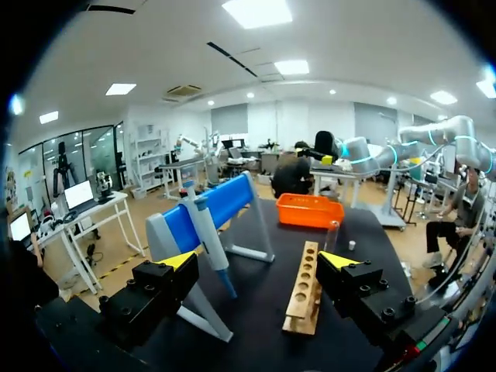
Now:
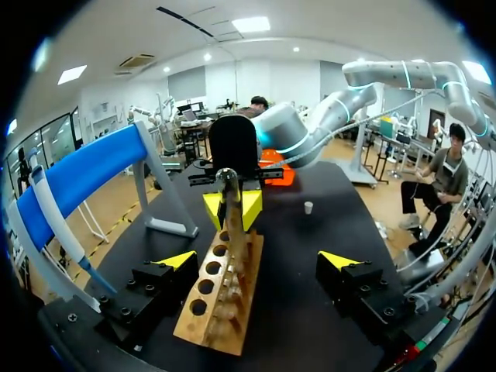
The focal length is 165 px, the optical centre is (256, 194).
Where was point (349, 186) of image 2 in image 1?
[379, 227]
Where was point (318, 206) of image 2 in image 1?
[357, 244]
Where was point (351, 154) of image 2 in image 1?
[383, 198]
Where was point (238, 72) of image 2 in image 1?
[278, 112]
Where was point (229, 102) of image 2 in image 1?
[270, 142]
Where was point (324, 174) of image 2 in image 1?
[362, 220]
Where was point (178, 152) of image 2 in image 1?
hidden
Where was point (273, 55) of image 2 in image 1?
[311, 97]
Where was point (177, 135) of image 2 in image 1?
[221, 169]
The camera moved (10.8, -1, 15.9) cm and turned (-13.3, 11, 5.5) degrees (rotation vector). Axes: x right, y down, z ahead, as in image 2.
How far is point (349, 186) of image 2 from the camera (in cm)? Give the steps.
Match in image 1: (379, 227)
Lens distortion: too large to triangulate
Depth by eye ≈ 53.0 cm
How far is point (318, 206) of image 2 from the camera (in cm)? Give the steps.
Match in image 1: (357, 244)
Lens distortion: too large to triangulate
Depth by eye ≈ 43.9 cm
